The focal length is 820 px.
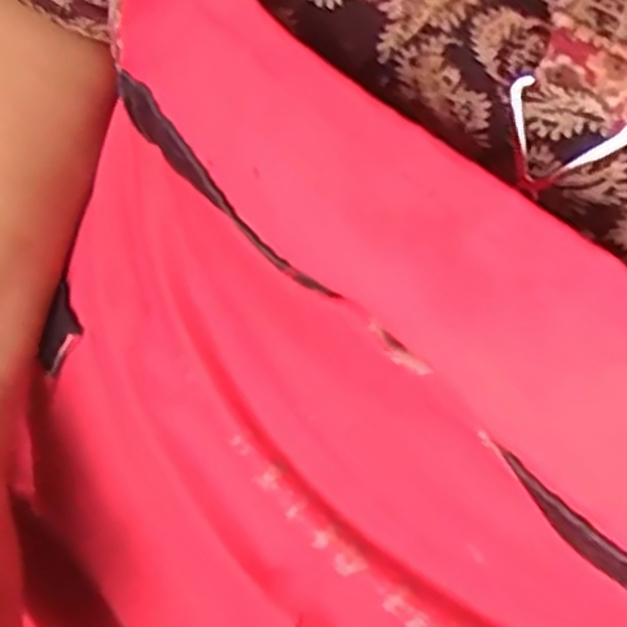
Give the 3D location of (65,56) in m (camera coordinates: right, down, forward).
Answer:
(-0.106, -0.110, 0.328)

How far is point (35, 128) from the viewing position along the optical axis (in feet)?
1.051

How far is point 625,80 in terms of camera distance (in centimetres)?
16.6

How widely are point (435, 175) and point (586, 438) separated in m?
0.056

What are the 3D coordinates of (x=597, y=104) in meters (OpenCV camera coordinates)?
(0.056, -0.042, 0.170)

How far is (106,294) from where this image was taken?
297mm

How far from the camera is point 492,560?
0.816ft

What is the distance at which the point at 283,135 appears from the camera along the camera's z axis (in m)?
0.178

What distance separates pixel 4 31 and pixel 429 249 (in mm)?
242

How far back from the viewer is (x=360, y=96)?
165 mm

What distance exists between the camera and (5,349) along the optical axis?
296mm

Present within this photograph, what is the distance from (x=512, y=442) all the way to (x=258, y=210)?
0.071 metres

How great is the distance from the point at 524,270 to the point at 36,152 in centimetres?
22.6

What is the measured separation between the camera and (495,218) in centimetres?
16.4

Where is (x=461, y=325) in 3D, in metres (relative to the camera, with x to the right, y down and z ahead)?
(0.028, 0.002, 0.168)

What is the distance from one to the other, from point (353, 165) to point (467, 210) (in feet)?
0.080

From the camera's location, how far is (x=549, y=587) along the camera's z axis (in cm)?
24.5
